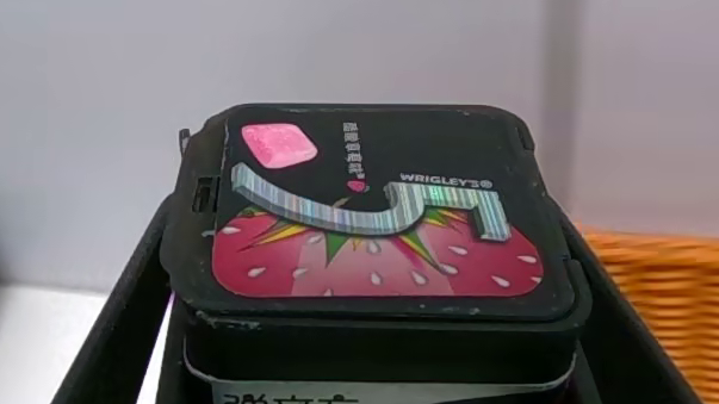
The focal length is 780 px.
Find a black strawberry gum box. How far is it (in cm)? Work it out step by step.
Location: (379, 285)
Opposite edges: (194, 375), (565, 379)
Apparent size = sqrt((565 - 194)^2 + (379 - 375)^2) = 371 px
Physical size: about 4.1 cm
Distance from the camera = focal length * physical size / apparent size = 780 * 4.1 / 371 = 8.6 cm
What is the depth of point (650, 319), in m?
0.33
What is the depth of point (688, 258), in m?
0.31
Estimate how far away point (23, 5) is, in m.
0.31
